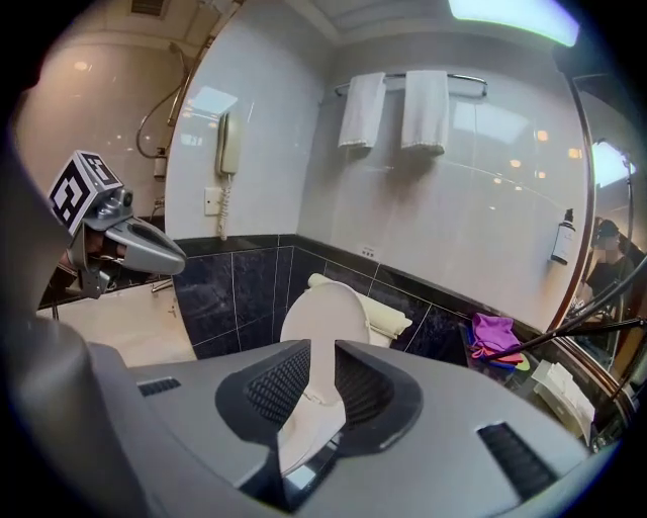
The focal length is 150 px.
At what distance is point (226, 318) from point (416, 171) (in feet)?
3.167

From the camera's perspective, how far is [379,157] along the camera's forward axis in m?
0.480

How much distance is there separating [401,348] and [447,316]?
229 mm

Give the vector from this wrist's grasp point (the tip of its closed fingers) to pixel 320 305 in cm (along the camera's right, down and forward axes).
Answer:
(-0.7, 8.2, 39.4)

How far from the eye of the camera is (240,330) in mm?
702

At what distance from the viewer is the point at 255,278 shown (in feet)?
2.248

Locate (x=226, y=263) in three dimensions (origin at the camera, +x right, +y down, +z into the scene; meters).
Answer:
(-0.391, -0.004, 0.547)

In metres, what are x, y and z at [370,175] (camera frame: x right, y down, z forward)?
(0.171, -0.336, 0.515)

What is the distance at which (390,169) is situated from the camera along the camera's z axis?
46.7 centimetres

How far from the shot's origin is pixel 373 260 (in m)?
0.570

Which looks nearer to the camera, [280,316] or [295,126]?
[295,126]

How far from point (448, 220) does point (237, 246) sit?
0.760m

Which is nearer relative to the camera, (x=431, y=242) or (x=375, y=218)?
(x=431, y=242)

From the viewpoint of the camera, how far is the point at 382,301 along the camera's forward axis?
572 millimetres

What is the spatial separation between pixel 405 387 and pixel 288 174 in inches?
29.85

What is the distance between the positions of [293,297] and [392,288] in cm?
57.9

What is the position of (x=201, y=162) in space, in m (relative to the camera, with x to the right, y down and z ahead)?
(-0.384, -0.318, 0.345)

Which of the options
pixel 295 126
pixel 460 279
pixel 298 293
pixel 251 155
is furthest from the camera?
pixel 298 293

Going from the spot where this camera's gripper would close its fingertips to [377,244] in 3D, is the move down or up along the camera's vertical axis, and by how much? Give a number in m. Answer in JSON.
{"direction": "up", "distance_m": 0.129}

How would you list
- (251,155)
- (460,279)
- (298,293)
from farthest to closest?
(298,293)
(251,155)
(460,279)

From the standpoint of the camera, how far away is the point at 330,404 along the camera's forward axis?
0.443 meters

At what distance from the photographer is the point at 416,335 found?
50.7cm

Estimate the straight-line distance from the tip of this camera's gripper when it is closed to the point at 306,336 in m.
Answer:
0.471

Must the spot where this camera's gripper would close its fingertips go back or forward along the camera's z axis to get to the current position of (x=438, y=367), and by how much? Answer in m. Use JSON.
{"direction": "back", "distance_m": 0.049}

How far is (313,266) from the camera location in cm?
75.8

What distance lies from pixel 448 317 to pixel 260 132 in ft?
3.126
